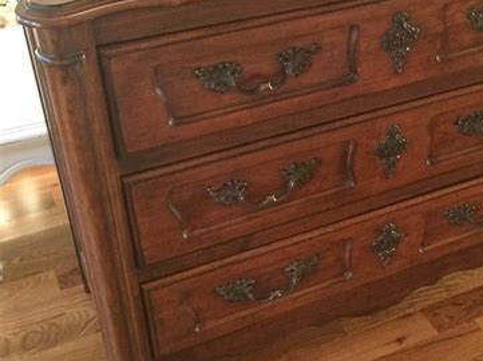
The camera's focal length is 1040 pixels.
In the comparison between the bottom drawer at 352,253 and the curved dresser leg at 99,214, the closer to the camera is the curved dresser leg.
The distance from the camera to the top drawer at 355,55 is 6.0 ft.
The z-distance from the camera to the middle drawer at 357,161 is 6.4 ft.
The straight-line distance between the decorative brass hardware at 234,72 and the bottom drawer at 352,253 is 1.7 ft.
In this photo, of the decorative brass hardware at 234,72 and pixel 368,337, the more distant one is pixel 368,337.
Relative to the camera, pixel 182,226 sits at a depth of 6.1 ft.
